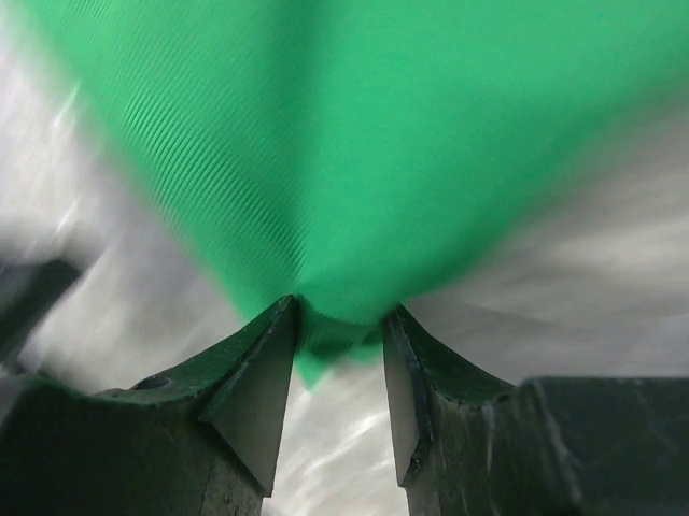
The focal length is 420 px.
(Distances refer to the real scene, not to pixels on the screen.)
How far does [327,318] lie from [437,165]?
2.85 inches

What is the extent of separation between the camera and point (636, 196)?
105mm

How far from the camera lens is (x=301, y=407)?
20.4 centimetres

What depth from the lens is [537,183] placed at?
0.116 m

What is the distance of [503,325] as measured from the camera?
13.5cm

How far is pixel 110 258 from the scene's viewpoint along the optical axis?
0.263 meters

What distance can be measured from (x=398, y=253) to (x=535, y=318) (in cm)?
4.7

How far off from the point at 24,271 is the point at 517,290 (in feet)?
0.618

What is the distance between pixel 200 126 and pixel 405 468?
13.1cm

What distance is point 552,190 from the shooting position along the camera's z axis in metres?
0.115

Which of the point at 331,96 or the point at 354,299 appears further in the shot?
the point at 354,299

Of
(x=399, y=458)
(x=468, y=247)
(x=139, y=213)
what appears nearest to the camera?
(x=399, y=458)

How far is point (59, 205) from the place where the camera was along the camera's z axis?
279 mm

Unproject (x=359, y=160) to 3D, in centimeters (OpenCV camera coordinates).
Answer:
(0.2, -3.1, 13.7)

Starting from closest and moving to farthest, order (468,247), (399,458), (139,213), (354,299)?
(399,458), (468,247), (354,299), (139,213)

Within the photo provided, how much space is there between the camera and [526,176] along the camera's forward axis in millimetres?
116

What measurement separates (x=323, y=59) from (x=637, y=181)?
9.4cm

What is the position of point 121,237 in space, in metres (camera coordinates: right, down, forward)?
(-0.137, -0.011, 0.248)

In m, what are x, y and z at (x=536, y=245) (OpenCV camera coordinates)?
(0.053, -0.003, 0.122)

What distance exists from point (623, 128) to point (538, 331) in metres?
0.061

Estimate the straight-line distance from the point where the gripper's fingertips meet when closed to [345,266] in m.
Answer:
0.016

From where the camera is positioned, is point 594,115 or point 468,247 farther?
point 468,247

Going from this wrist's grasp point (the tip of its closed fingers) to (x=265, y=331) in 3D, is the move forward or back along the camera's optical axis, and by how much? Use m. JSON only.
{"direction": "back", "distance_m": 0.041}

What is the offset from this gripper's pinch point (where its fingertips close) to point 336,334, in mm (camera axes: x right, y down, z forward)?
(-1, 12, 15)

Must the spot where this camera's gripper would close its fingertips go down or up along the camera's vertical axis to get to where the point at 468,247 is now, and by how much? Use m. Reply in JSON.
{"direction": "up", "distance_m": 0.021}

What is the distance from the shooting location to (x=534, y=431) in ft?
0.112
